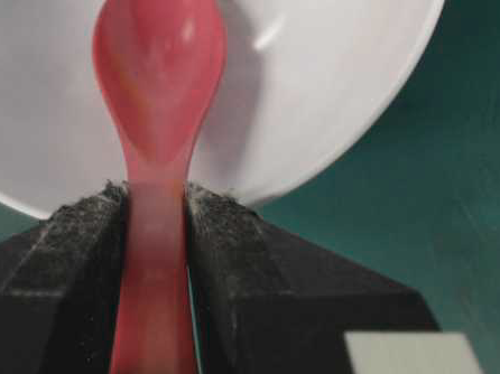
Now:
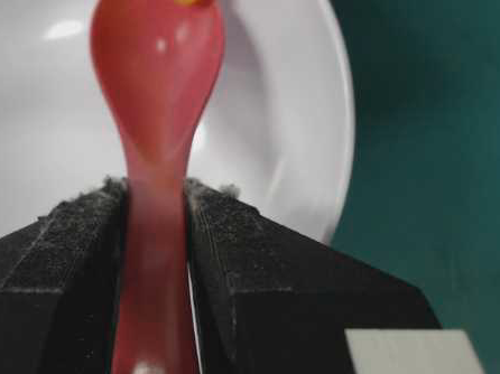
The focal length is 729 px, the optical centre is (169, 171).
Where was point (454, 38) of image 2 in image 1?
out of view
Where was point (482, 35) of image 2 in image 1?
out of view
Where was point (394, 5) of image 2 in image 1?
out of view
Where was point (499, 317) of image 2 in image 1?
out of view
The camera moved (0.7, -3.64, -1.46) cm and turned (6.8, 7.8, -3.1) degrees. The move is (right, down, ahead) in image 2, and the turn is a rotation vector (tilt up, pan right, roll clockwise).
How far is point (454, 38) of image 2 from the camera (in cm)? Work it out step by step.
Match in image 1: out of view, so can't triangulate
Depth ≈ 25.0 cm
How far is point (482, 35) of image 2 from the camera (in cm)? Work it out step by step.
Match in image 1: out of view, so can't triangulate
Depth ≈ 24.9 cm
